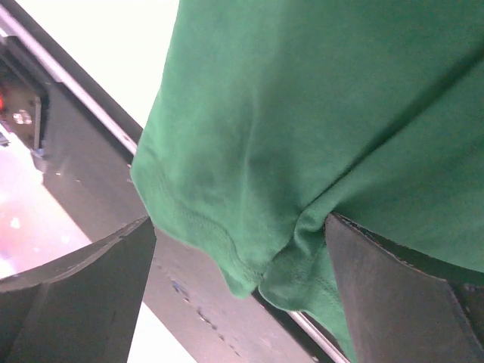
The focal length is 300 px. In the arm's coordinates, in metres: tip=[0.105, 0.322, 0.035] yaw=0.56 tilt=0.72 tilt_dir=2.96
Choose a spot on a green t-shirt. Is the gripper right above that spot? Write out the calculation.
Green t-shirt: pixel (301, 110)
Spot straight below the gripper: (262, 201)
Offset right in the image ≈ 0.017 m
Offset up in the image ≈ 0.051 m
Image right, in the arm's axes = (cos(yaw), sin(yaw)) = (cos(0.56), sin(0.56)) = (0.847, 0.531)
Image up, in the arm's axes = (-sin(yaw), cos(yaw)) = (-0.531, 0.847)
Move = offset right * image right + offset up * image up = 0.017 * (0.847, 0.531) + 0.051 * (-0.531, 0.847) = (-0.013, 0.052) m
Goal = tip + move = (0.105, 0.322) + (-0.013, 0.052) = (0.092, 0.374) m
Distance to move = sqrt((-0.013)^2 + 0.052^2) = 0.054 m
Lined up (within 0.02 m)? 0.054 >= 0.02, so no
